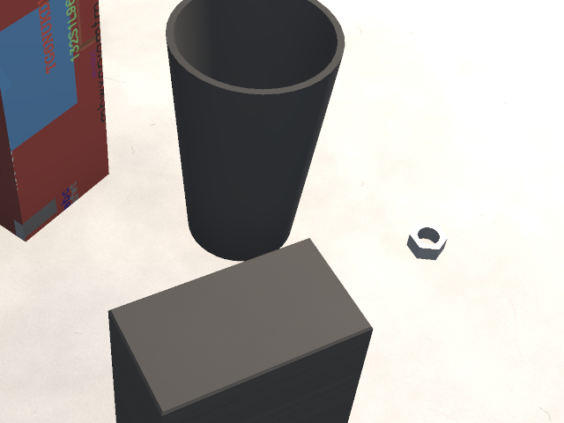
line length the cup at (248, 128) to the surface at (263, 204) (inches) = 2
the surface at (263, 204) observed depth (inches) = 17
nearer to lens (the nut at (430, 234) / the cup at (248, 128)) = cup
